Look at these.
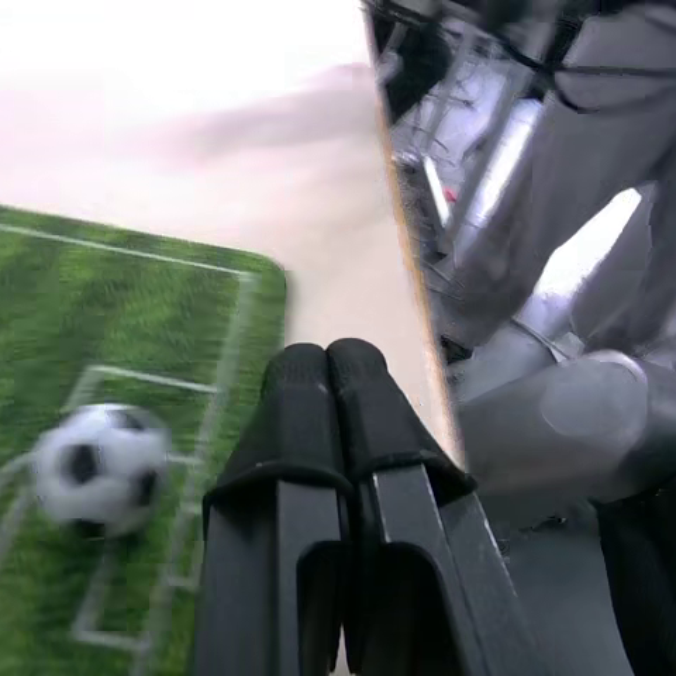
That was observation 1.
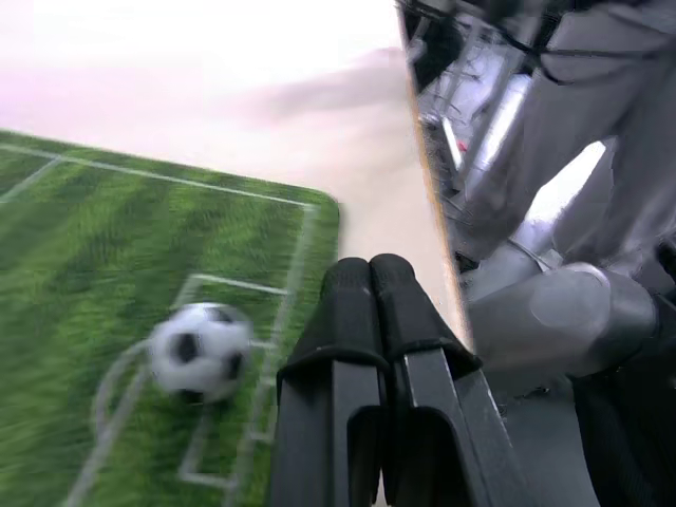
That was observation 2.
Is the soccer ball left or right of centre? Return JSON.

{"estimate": "left"}

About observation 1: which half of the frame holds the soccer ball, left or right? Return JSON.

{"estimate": "left"}

